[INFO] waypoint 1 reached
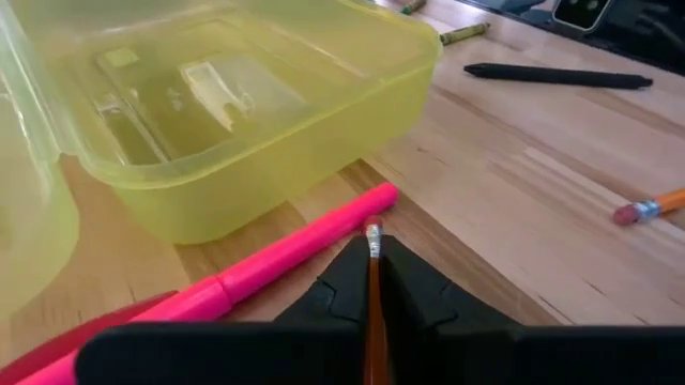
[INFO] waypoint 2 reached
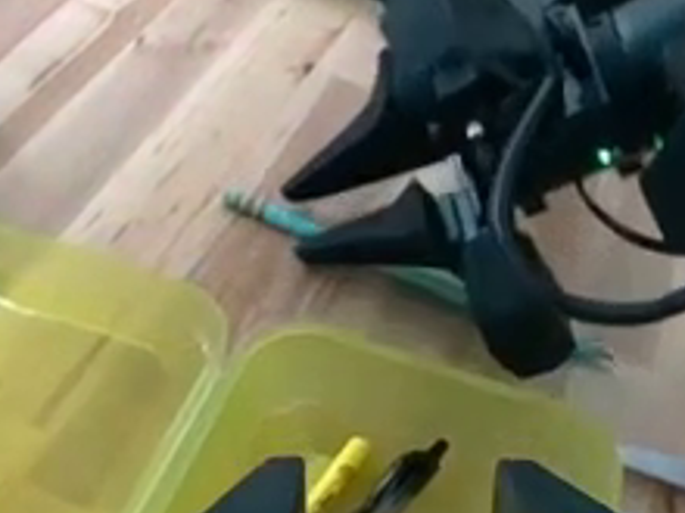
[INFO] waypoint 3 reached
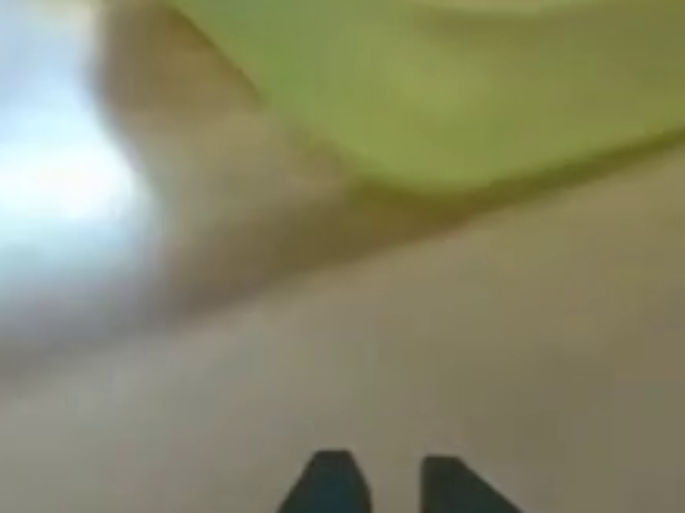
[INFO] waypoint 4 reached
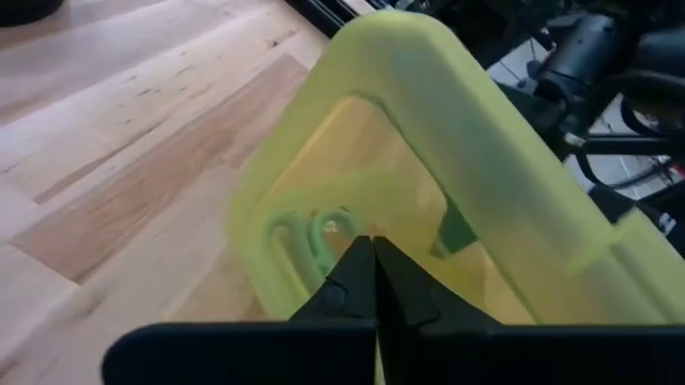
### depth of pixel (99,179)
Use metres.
0.201 m

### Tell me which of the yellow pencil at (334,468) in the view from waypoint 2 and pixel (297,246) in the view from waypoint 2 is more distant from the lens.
Pixel (297,246) in the view from waypoint 2

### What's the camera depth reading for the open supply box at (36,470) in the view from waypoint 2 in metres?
0.350 m

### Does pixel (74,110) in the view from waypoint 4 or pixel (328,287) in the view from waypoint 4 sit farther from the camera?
Pixel (74,110) in the view from waypoint 4

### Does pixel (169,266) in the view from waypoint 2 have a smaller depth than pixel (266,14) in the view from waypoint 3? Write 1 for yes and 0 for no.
0

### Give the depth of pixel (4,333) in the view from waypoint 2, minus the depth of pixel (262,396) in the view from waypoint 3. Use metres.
0.258 m

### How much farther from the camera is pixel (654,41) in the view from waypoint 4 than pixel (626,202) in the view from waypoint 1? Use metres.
0.067 m

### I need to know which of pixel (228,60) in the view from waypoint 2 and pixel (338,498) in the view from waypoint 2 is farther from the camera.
Pixel (228,60) in the view from waypoint 2

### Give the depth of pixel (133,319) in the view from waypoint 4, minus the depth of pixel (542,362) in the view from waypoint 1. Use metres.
0.139 m

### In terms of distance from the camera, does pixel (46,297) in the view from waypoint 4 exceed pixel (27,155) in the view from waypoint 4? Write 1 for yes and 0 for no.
0

